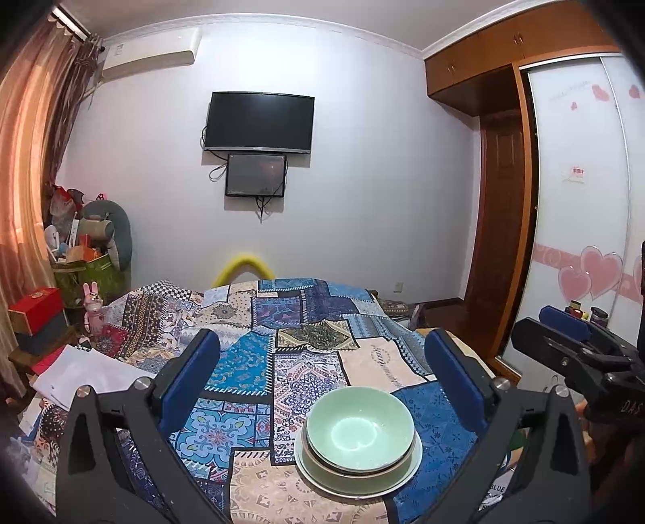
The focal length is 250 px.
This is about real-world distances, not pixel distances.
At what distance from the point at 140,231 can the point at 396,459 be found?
1.84 meters

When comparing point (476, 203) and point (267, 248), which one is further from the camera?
point (476, 203)

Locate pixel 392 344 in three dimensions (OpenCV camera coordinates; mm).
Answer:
(184, 222, 616)

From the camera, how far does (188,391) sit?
0.08 m

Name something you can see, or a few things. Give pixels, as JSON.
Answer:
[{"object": "matching plate", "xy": [323, 476]}]

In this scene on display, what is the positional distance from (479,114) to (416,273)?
68.86 inches

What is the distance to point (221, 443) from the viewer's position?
0.29m

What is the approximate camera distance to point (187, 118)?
129.5 cm

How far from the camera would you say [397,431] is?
26.7 cm

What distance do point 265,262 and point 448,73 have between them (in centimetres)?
211.0

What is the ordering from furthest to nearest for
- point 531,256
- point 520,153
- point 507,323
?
point 520,153 > point 507,323 > point 531,256

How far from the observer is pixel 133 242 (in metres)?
1.37

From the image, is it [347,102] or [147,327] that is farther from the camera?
[347,102]

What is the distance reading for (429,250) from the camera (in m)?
2.07

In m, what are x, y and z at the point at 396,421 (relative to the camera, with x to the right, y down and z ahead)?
(0.102, 0.225, 0.281)

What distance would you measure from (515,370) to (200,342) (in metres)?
1.68

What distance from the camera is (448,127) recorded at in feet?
6.05

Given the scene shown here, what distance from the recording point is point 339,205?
174.4 cm
